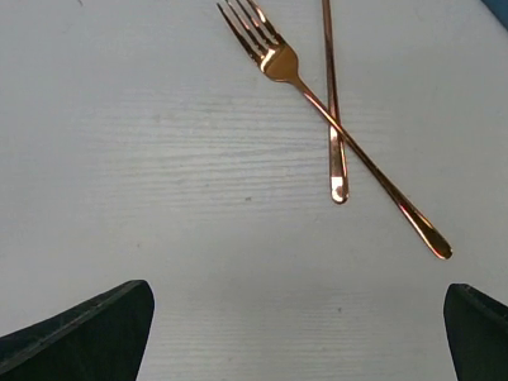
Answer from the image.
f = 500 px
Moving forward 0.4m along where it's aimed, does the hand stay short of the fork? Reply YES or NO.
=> NO
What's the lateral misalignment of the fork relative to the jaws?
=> left 0.034m
